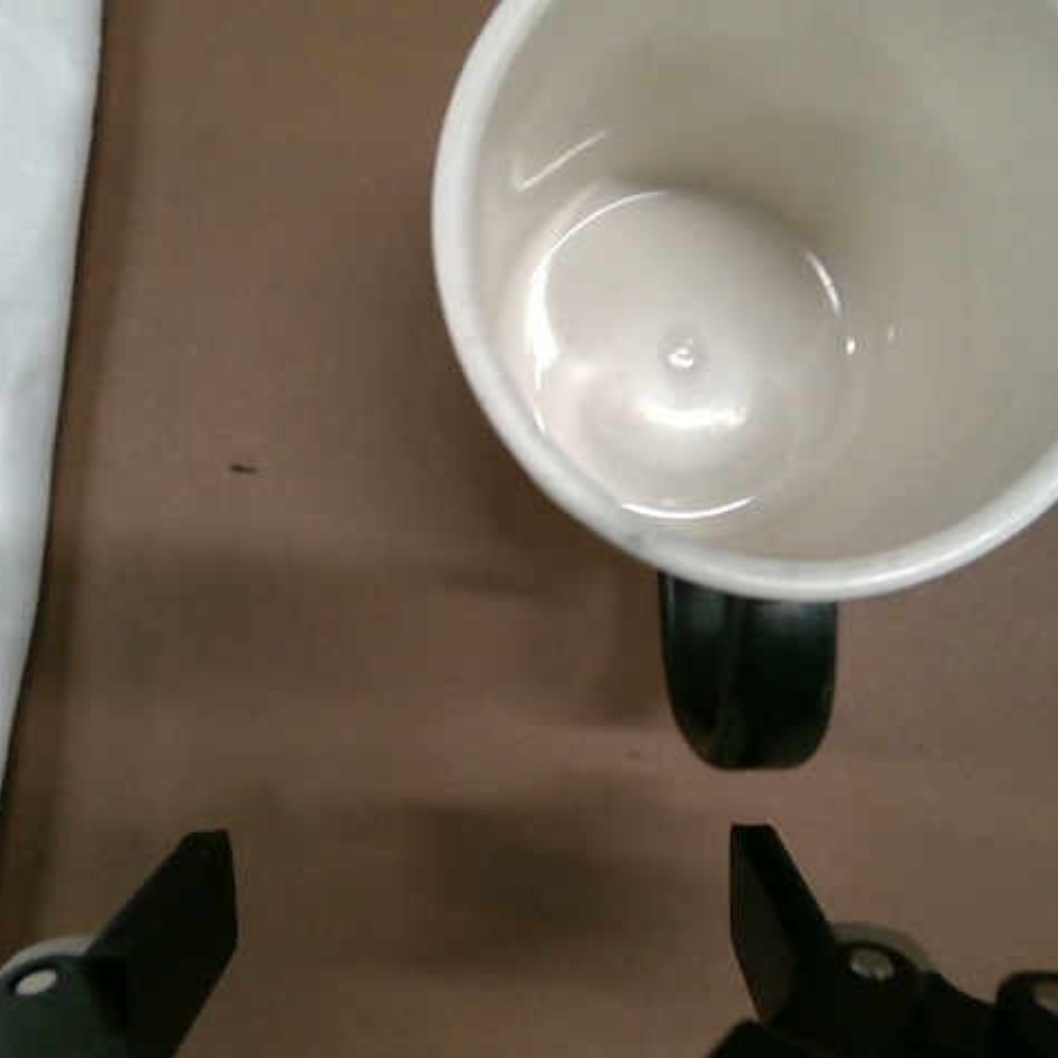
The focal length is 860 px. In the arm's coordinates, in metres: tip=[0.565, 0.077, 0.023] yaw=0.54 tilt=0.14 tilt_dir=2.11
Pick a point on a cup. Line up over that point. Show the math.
Cup: pixel (806, 275)
Spot straight below the gripper: (489, 804)
Offset right in the picture ≈ 0.071 m
Offset up in the picture ≈ 0.115 m
Picture right, in the arm's axes = (cos(yaw), sin(yaw)) = (cos(0.54), sin(0.54)) = (0.858, 0.514)
Picture up, in the arm's axes = (-sin(yaw), cos(yaw)) = (-0.514, 0.858)
Move = offset right × picture right + offset up × picture up = 0.071 × (0.858, 0.514) + 0.115 × (-0.514, 0.858) = (0.002, 0.135) m
New position = tip + move = (0.565, 0.077) + (0.002, 0.135) = (0.567, 0.212) m
Distance to move = √(0.002² + 0.135²) = 0.135 m
Lined up before the move (within 0.02 m)? 0.135 ≥ 0.02, so no
